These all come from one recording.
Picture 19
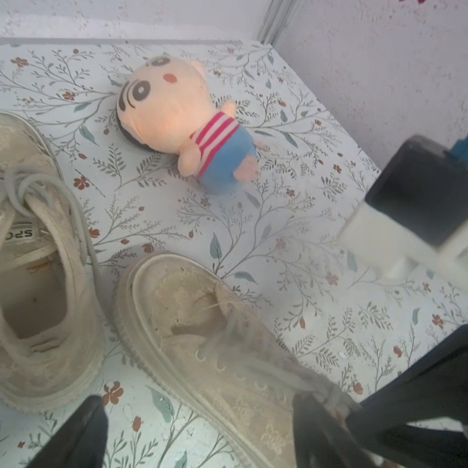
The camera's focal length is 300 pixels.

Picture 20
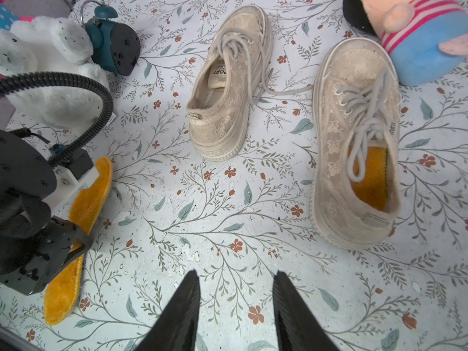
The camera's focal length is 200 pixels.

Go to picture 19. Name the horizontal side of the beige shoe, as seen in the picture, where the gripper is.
right
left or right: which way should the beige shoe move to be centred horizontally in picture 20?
left
